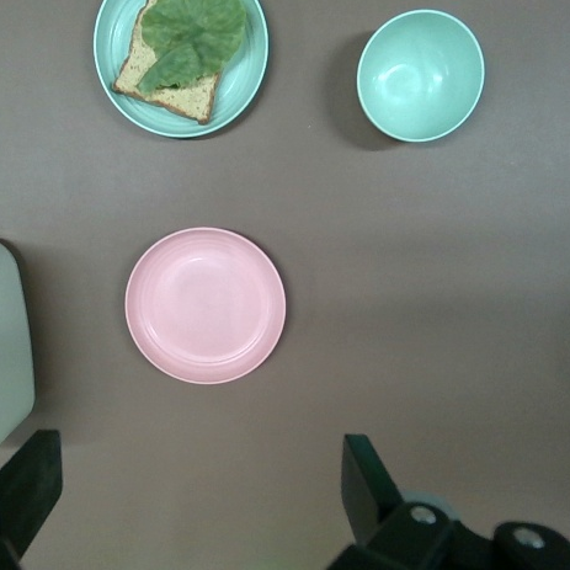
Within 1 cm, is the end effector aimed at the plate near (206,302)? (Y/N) N
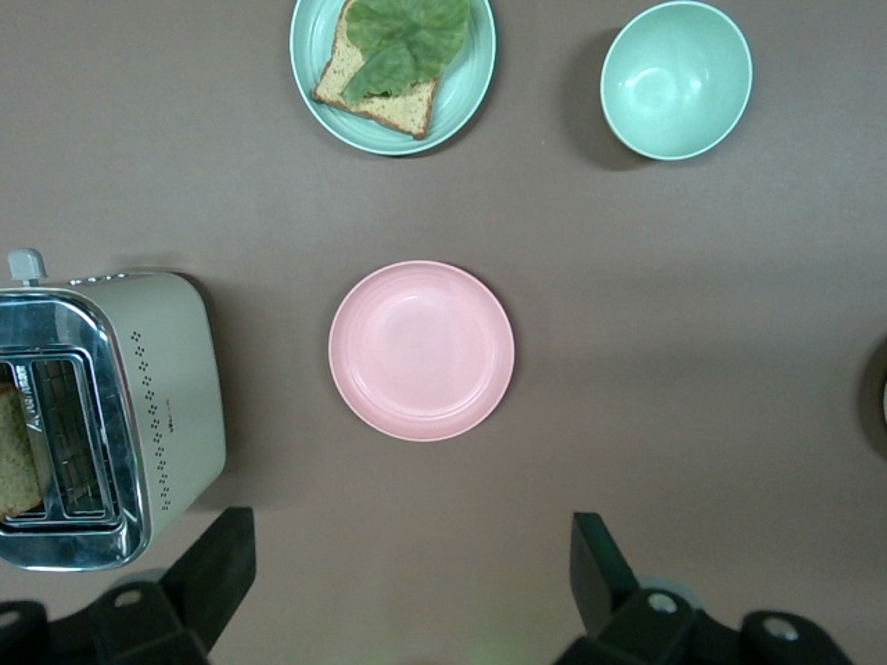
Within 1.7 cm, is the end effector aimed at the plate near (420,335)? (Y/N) N
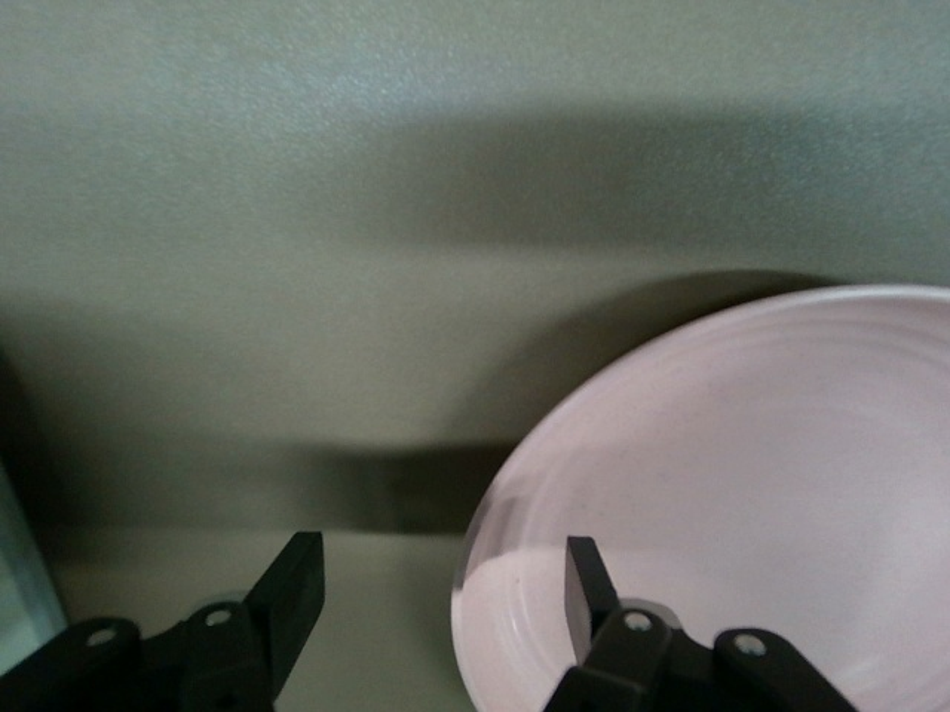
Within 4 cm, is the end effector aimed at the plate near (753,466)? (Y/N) N
